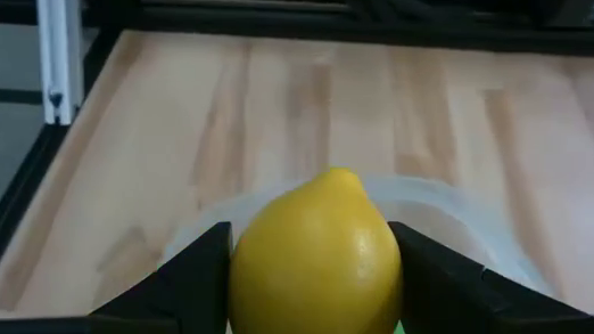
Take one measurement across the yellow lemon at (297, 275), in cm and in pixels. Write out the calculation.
True size ~ 4.0 cm
Edge pixels: (230, 275), (401, 275)
Size in pixels = 401 - 230 = 171 px
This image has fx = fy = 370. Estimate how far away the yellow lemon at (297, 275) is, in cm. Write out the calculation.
Depth = focal length * true size / size in pixels = 370 * 4.0 / 171 = 8.7 cm
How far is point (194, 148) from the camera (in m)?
0.255
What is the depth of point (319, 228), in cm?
8.4
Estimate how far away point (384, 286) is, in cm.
8.4
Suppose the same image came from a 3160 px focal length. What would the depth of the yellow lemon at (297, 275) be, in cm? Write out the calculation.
Depth = focal length * true size / size in pixels = 3160 * 4.0 / 171 = 73.9 cm
